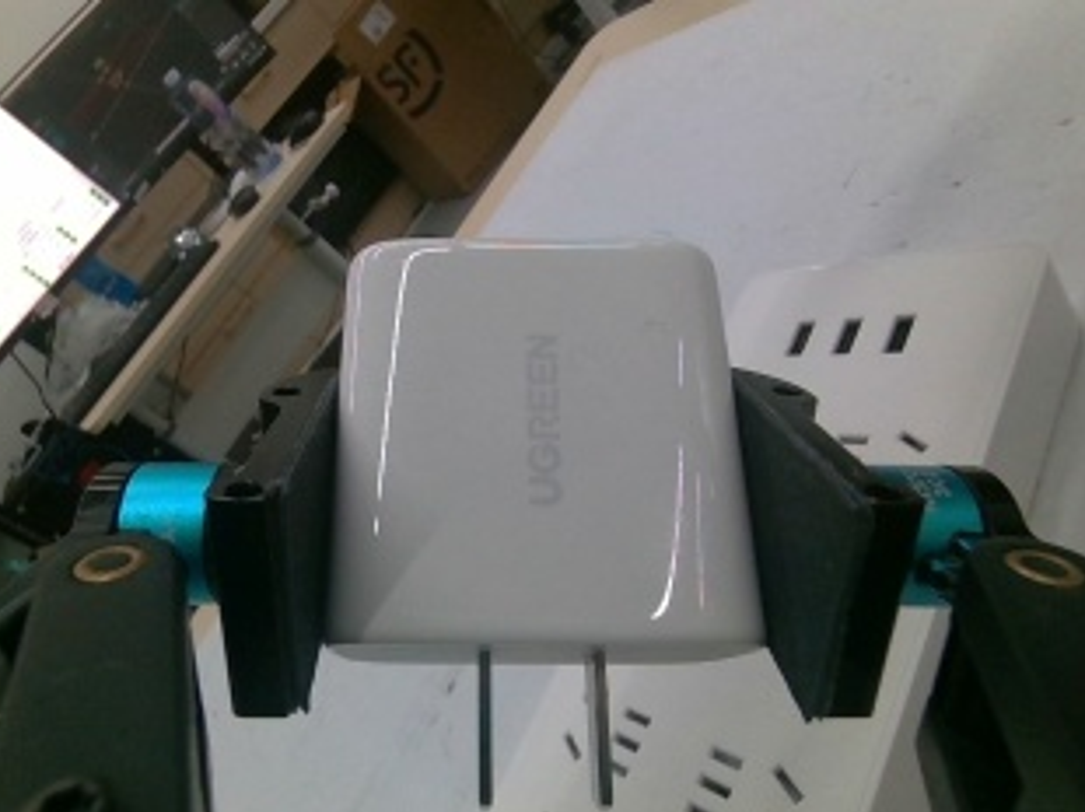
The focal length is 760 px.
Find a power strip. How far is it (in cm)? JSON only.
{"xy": [929, 341], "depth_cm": 19.3}
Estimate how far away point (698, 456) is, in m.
0.076
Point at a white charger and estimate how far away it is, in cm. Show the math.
Location: (540, 519)
Edge pixels: (337, 523), (747, 523)
Apparent size = 747 − 337 = 410 px
Actual size ≈ 4.0 cm
Distance from the camera = focal length × actual size ÷ apparent size = 760 × 4.0 ÷ 410 = 7.4 cm
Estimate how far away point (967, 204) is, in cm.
25.0
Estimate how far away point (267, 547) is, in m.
0.062
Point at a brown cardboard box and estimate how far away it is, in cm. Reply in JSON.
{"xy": [439, 61], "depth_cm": 251.6}
